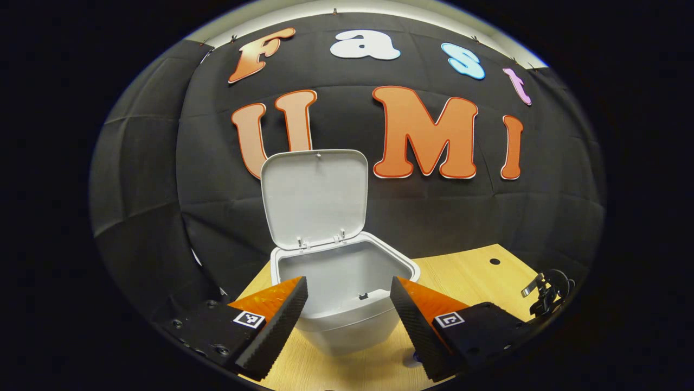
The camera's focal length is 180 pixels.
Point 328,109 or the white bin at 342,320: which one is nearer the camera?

the white bin at 342,320

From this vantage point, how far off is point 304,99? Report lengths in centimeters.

40.9 centimeters

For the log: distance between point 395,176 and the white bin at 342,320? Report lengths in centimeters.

43.9 centimeters

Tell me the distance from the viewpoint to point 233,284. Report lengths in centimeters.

66.8 centimeters

